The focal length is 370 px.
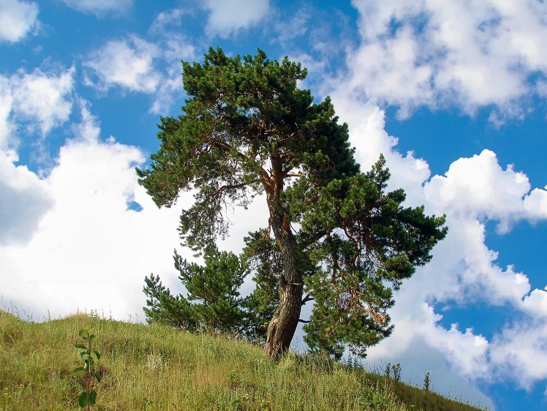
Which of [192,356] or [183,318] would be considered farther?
[183,318]

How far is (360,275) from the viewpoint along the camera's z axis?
32.8ft

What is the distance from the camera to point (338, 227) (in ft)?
35.2

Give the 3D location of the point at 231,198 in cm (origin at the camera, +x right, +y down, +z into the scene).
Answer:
(-168, -27, 1483)

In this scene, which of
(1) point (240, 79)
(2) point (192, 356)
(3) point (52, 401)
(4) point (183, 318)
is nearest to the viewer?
(3) point (52, 401)

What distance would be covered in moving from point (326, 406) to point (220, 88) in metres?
9.36

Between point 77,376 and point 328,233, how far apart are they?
712 centimetres

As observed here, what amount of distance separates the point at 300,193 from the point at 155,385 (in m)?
6.17

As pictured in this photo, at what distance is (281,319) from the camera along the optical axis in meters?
11.4

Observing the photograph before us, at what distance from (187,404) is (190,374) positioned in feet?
5.58

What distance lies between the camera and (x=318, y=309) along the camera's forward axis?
9.88 metres

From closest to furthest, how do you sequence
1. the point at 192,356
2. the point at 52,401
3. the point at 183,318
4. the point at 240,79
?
1. the point at 52,401
2. the point at 192,356
3. the point at 240,79
4. the point at 183,318

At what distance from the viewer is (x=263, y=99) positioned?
11.9 meters

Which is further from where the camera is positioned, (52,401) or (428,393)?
(428,393)

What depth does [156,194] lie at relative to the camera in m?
12.9

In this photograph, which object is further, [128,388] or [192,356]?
[192,356]

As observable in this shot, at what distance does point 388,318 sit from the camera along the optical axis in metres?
9.52

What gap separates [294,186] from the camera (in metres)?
10.8

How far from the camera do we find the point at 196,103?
1203cm

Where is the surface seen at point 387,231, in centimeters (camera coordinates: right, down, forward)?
(304, 69, 992)

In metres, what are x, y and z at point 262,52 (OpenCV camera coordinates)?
(-0.41, -5.66, 13.73)

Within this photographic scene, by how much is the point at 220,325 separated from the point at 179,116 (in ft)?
26.8

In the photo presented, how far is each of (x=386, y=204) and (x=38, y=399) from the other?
8785 millimetres
